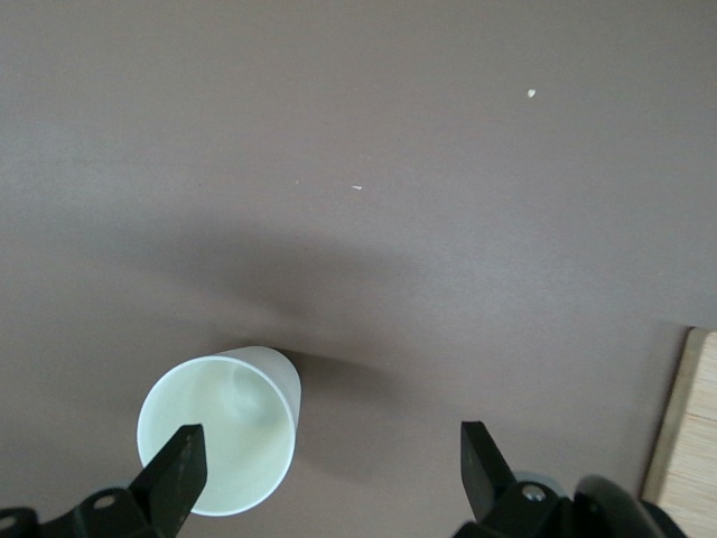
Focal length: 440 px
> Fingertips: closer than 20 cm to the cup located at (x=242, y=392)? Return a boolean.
True
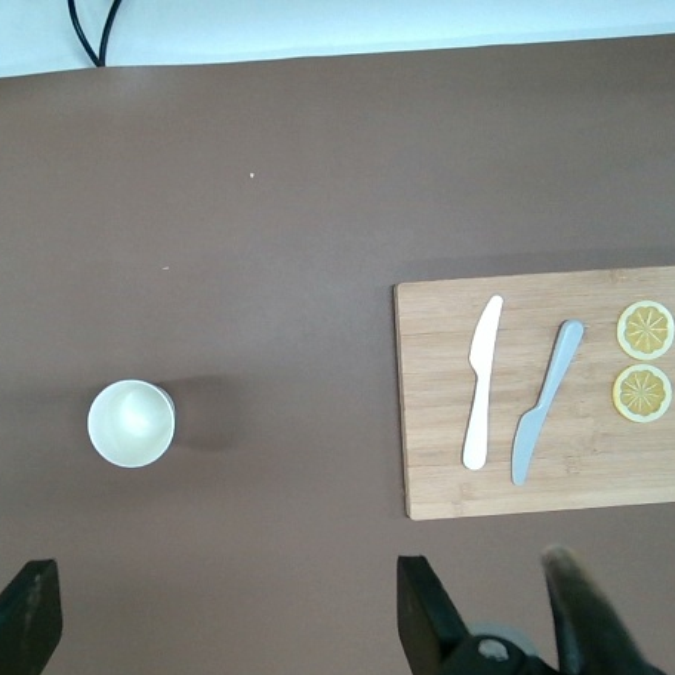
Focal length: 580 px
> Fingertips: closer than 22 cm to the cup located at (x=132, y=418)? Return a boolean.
False
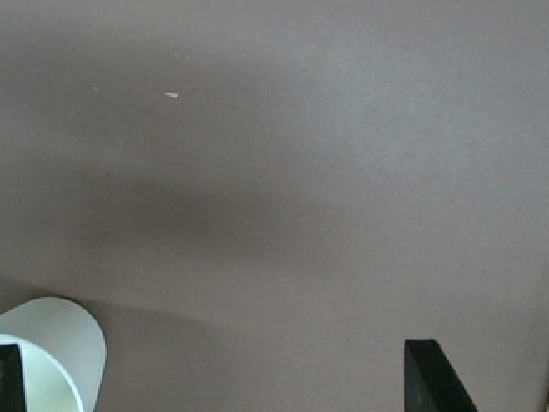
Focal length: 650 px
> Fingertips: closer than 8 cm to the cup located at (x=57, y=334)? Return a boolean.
False
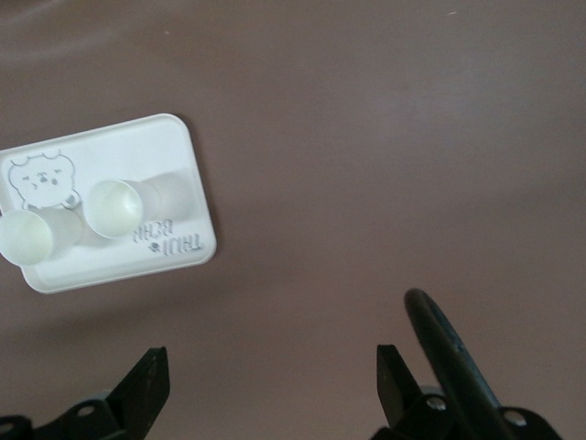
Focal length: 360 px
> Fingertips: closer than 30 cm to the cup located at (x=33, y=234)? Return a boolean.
False
